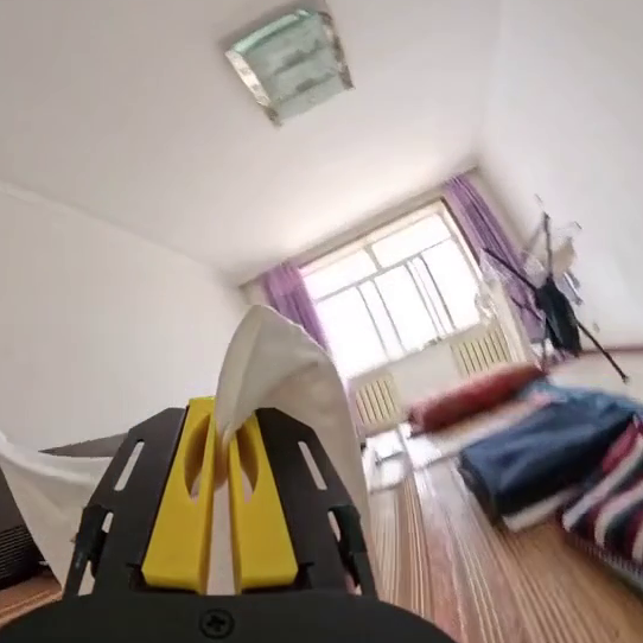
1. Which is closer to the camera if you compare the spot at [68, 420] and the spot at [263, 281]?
the spot at [68, 420]
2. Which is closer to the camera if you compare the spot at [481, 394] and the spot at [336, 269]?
the spot at [481, 394]
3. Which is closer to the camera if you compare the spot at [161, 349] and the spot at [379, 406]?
the spot at [161, 349]
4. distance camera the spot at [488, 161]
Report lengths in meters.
approximately 3.89 metres
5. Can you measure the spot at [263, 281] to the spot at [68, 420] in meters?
approximately 3.69 metres
